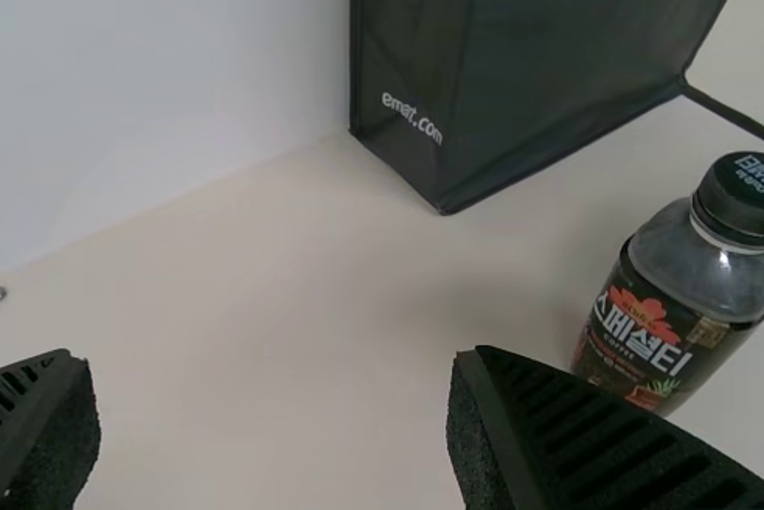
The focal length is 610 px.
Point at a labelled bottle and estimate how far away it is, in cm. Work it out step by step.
Location: (673, 297)
Opposite edges: (643, 225), (750, 333)
Span in the image = √((750 - 643)² + (333 - 225)²) = 152 px
Real span ≈ 6.6 cm
Depth = focal length · real span / span in the image = 610 · 6.6 / 152 = 26.5 cm
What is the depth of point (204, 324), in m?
0.413
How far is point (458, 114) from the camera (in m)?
0.409
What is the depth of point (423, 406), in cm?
36.9
